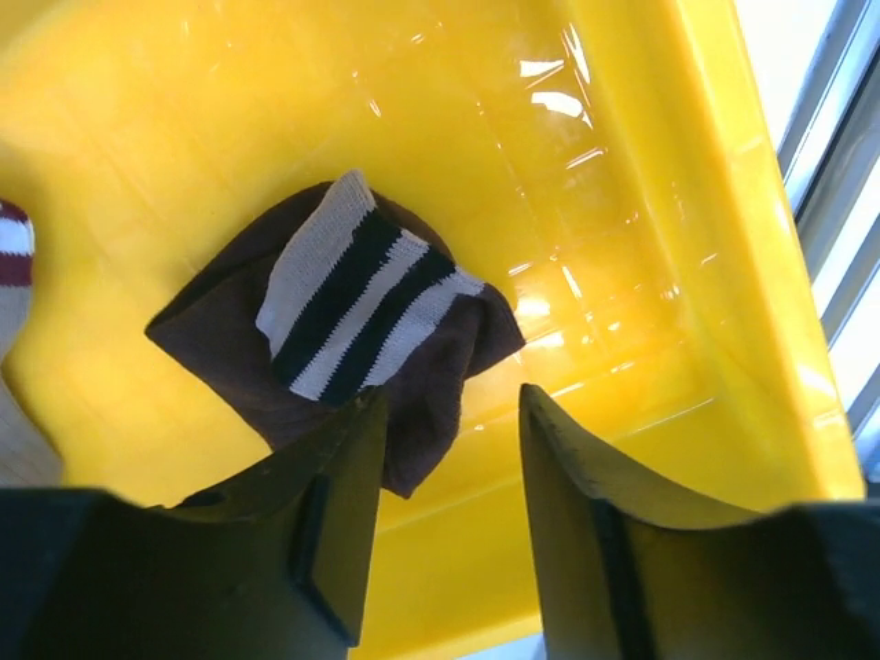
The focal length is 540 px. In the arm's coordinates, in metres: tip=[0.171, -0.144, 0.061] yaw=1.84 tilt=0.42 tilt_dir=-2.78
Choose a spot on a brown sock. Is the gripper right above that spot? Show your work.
Brown sock: at (209, 330)
Going straight down, the gripper lands at: (454, 357)
Gap right in the picture ≈ -0.080 m
Gap up in the picture ≈ 0.008 m
Picture right, in the arm's axes = (cos(yaw), sin(yaw)) = (cos(1.84), sin(1.84)) = (-0.266, 0.964)
Picture up, in the arm's axes = (-sin(yaw), cos(yaw)) = (-0.964, -0.266)
Move = gap right × picture right + gap up × picture up = -0.080 × (-0.266, 0.964) + 0.008 × (-0.964, -0.266) = (0.014, -0.079) m
Target = tip + move = (0.171, -0.144) + (0.014, -0.079) = (0.185, -0.223) m
Distance to move = √(0.014² + (-0.079)²) = 0.080 m
Lined up (within 0.02 m)? 0.080 ≥ 0.02, so no
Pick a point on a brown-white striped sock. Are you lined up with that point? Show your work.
Brown-white striped sock: at (29, 461)
Going straight down, the gripper lands at: (454, 357)
Gap right in the picture ≈ -0.170 m
Gap up in the picture ≈ -0.054 m
Picture right, in the arm's axes = (cos(yaw), sin(yaw)) = (cos(1.84), sin(1.84)) = (-0.266, 0.964)
Picture up, in the arm's axes = (-sin(yaw), cos(yaw)) = (-0.964, -0.266)
Move = gap right × picture right + gap up × picture up = -0.170 × (-0.266, 0.964) + (-0.054) × (-0.964, -0.266) = (0.097, -0.150) m
Target = tip + move = (0.171, -0.144) + (0.097, -0.150) = (0.268, -0.294) m
Distance to move = √(0.097² + (-0.150)²) = 0.179 m
Lined up (within 0.02 m)? 0.179 ≥ 0.02, so no
